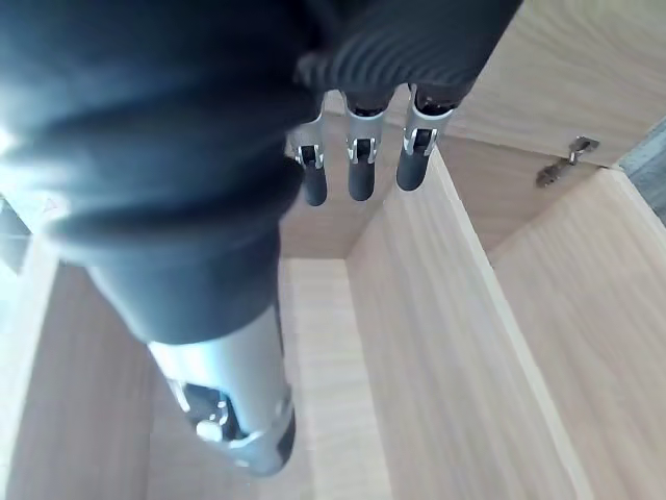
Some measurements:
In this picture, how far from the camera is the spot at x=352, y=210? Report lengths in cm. 58.2 centimeters.
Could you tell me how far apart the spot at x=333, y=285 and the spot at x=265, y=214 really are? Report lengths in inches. 23.9 inches.
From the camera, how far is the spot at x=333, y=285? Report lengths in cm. 67.0 centimeters.
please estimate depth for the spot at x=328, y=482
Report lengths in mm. 503 millimeters.
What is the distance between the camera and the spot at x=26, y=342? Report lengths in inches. 7.7 inches.
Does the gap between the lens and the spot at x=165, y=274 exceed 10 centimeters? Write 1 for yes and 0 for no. 0
